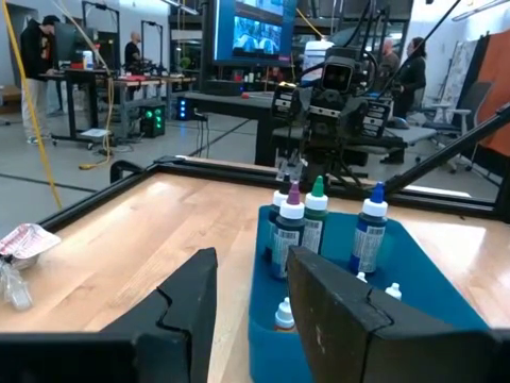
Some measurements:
<question>What's the fingertip-to-target distance if the target is the small bottle at (317, 198)?
a) 35.0 cm b) 19.3 cm</question>
<answer>a</answer>
